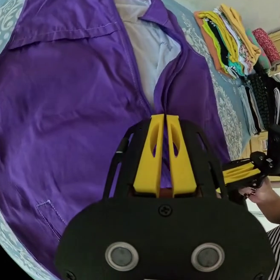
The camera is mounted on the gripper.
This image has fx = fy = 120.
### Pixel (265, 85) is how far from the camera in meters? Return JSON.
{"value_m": 0.529}

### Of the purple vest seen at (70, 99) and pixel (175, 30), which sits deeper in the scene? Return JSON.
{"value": "pixel (175, 30)"}

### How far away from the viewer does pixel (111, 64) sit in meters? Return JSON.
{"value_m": 0.214}

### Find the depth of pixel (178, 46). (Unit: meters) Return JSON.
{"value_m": 0.320}

